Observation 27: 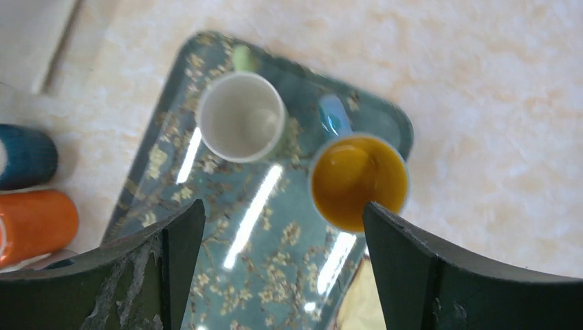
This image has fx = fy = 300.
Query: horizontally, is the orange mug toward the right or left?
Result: left
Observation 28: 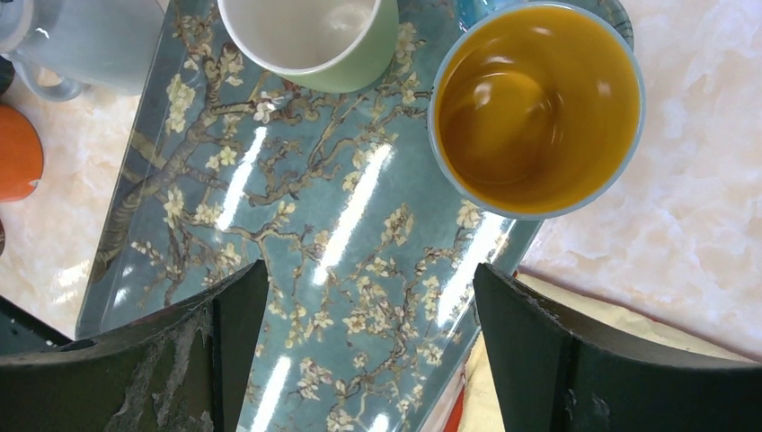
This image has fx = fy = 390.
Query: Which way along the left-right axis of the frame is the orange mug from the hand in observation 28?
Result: left
